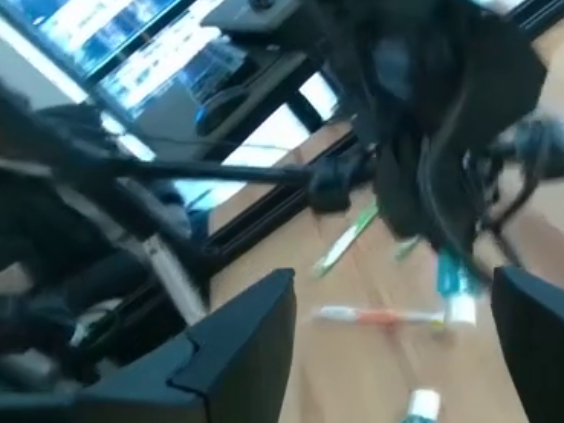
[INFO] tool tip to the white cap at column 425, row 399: 0.314 meters.
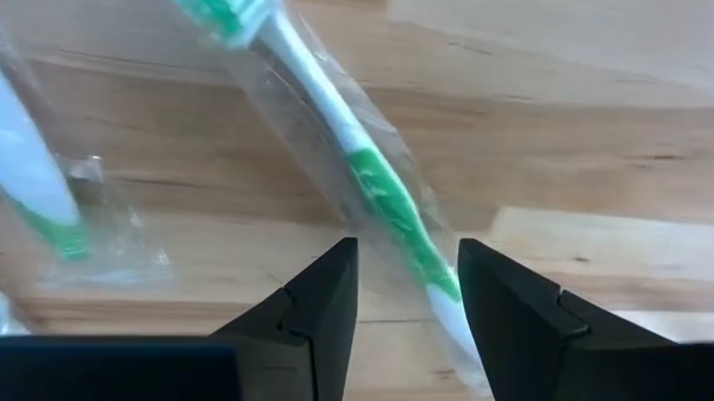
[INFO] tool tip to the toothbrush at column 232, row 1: 0.076 meters.
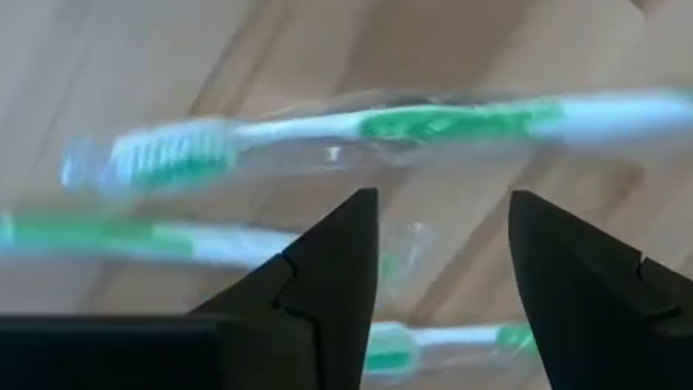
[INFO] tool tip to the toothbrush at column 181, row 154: 0.084 meters.
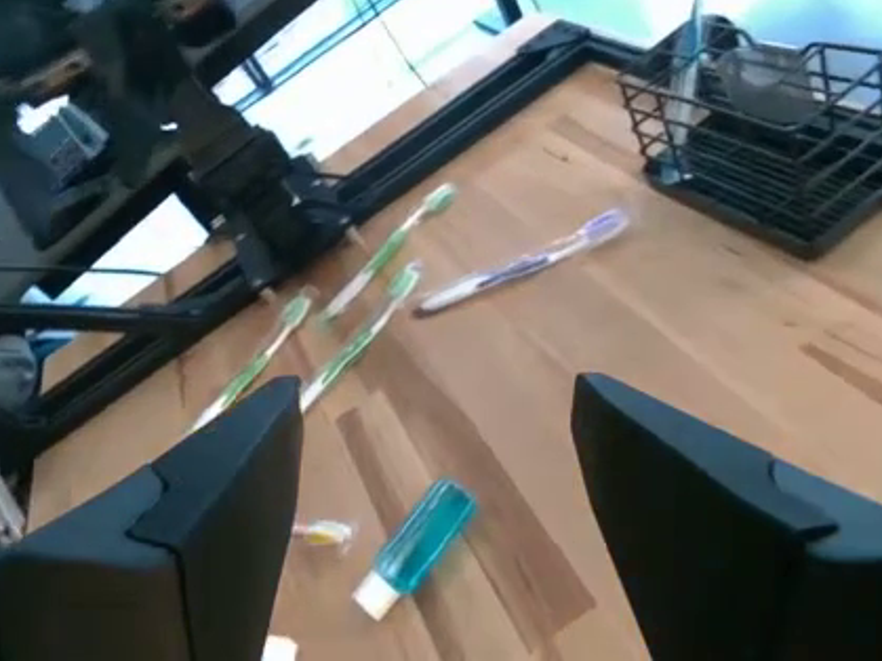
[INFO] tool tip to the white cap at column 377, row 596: 0.333 meters.
